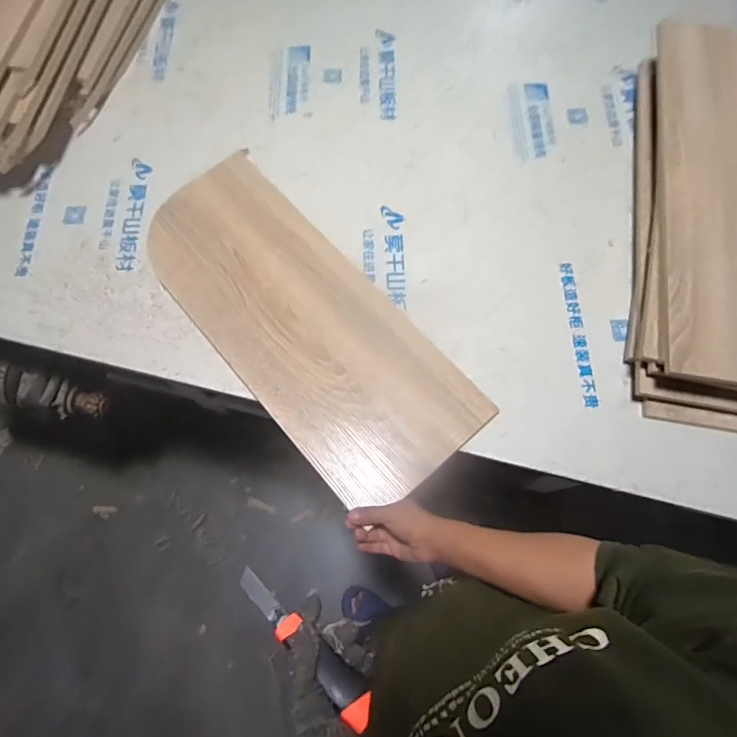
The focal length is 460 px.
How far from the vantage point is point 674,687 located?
0.695 feet

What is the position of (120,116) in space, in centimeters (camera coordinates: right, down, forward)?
(-44.8, -45.5, 83.1)

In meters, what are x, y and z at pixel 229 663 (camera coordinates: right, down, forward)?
(-0.411, 0.873, 1.349)

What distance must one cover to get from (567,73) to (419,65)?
265mm

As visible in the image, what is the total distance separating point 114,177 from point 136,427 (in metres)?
0.922

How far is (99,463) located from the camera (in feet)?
4.725

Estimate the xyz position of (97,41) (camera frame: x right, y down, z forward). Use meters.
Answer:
(-0.478, -0.575, 0.811)

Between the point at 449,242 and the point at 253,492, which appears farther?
the point at 253,492

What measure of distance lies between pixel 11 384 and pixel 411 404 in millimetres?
759

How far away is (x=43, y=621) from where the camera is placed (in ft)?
4.123

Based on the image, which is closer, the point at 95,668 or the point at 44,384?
the point at 44,384

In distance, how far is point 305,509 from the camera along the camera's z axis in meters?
1.454

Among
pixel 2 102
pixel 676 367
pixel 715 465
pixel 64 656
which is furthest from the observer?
pixel 64 656

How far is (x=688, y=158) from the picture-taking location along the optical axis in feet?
2.127

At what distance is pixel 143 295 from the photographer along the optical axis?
0.705m

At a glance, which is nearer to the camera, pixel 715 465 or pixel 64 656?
pixel 715 465

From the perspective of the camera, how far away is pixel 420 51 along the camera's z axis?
85.1cm

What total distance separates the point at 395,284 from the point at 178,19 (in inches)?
29.11

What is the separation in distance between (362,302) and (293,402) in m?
0.179

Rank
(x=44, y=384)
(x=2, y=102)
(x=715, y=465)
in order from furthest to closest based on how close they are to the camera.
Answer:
(x=44, y=384) → (x=2, y=102) → (x=715, y=465)

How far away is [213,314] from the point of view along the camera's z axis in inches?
26.39

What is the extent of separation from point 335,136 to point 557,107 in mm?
390

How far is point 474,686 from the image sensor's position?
0.290 m
